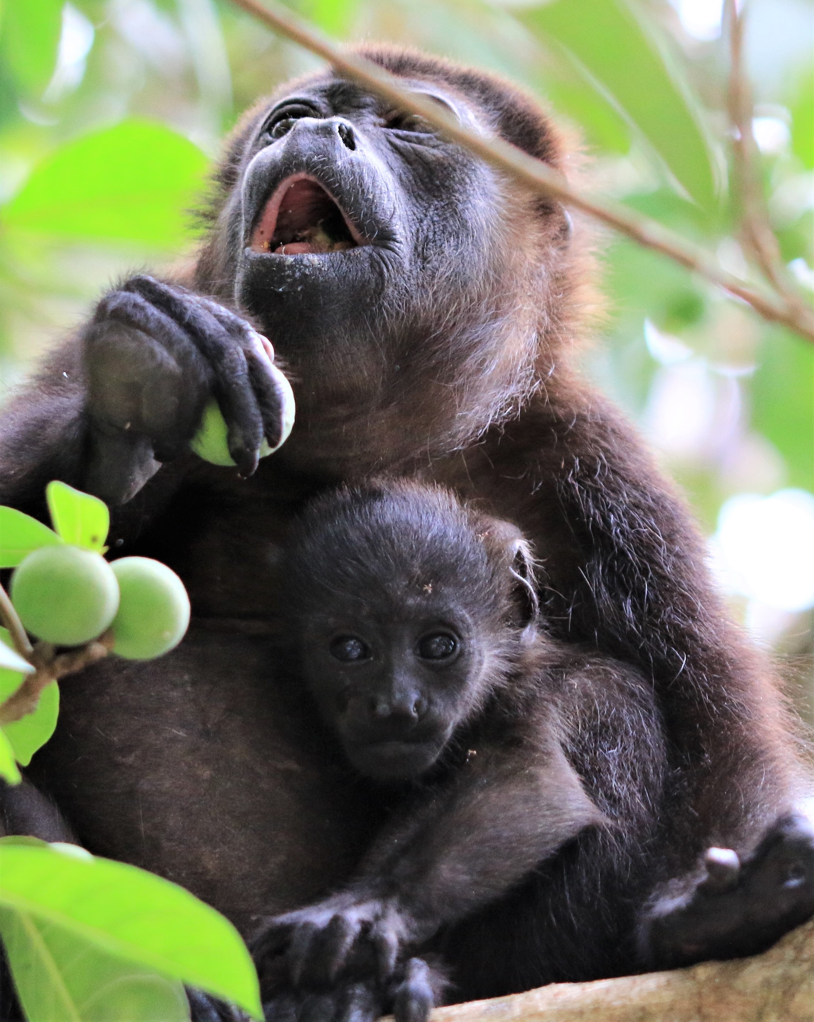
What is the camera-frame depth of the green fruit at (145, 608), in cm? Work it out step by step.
Opposite edges: (147, 558), (147, 659)
Physical size across the view ≈ 2.5 cm
Size in pixels = 659 − 558 = 101 px
Focal length ≈ 10370 px
Distance from the camera = focal length × physical size ÷ size in pixels = 10370 × 2.5 ÷ 101 = 256.7 cm
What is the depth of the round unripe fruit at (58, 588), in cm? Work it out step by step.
Opposite edges: (10, 593), (119, 593)
Physical size across the view ≈ 2.6 cm
Size in pixels = 119 − 10 = 109 px
Distance from the camera = focal length × physical size ÷ size in pixels = 10370 × 2.6 ÷ 109 = 247.4 cm
